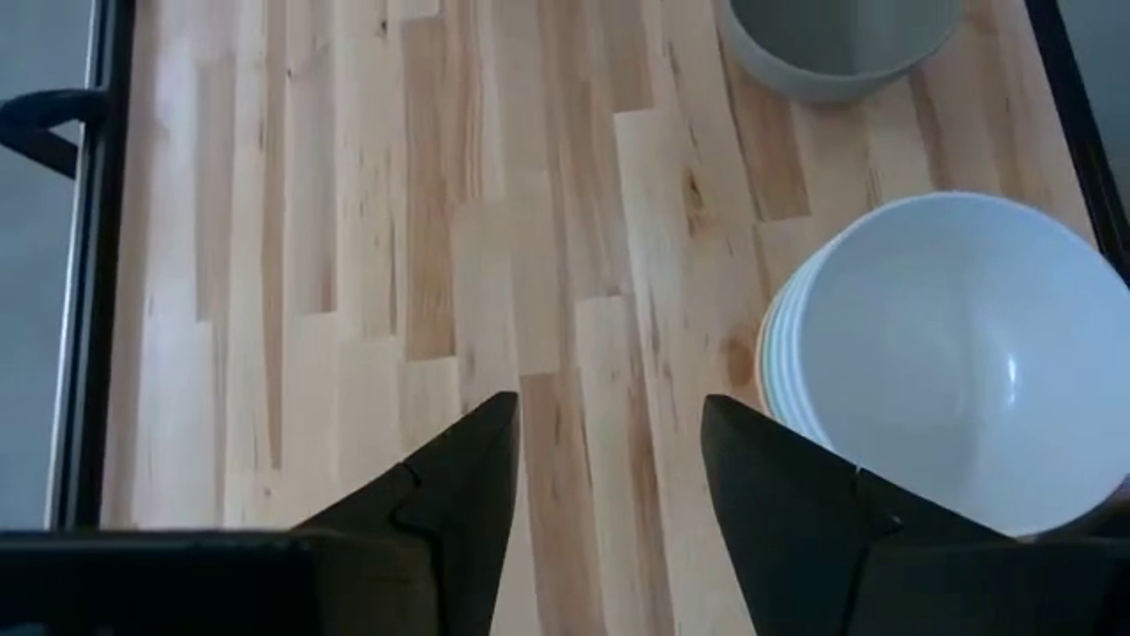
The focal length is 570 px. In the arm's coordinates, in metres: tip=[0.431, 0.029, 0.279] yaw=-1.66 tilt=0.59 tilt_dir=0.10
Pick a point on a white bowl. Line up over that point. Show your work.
White bowl: pixel (963, 329)
Going straight down, the gripper lands at: (637, 448)
Gap right in the picture ≈ 0.180 m
Gap up in the picture ≈ 0.061 m
Picture right, in the arm's axes = (cos(yaw), sin(yaw)) = (cos(-1.66), sin(-1.66)) = (-0.089, -0.996)
Picture up, in the arm's axes = (-sin(yaw), cos(yaw)) = (0.996, -0.089)
Move = gap right × picture right + gap up × picture up = 0.180 × (-0.089, -0.996) + 0.061 × (0.996, -0.089) = (0.045, -0.185) m
New position = tip + move = (0.431, 0.029) + (0.045, -0.185) = (0.476, -0.156) m
Distance to move = √(0.045² + (-0.185)²) = 0.190 m
Already lined up (within 0.02 m)? 0.190 ≥ 0.02, so no
